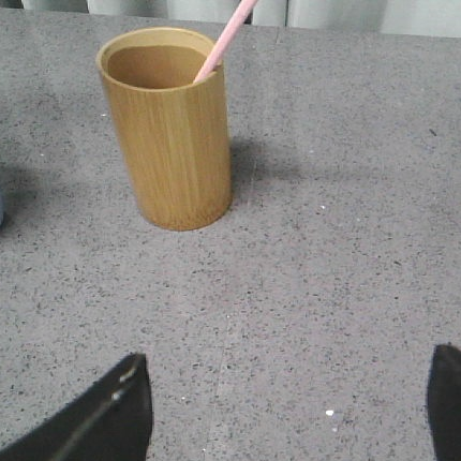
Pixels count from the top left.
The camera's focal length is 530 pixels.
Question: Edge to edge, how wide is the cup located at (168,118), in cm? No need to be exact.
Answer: about 8 centimetres

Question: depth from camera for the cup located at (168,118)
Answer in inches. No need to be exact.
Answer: about 13 inches

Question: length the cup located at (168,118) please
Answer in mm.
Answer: about 147 millimetres

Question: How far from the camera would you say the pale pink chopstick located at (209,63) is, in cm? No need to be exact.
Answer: about 33 centimetres

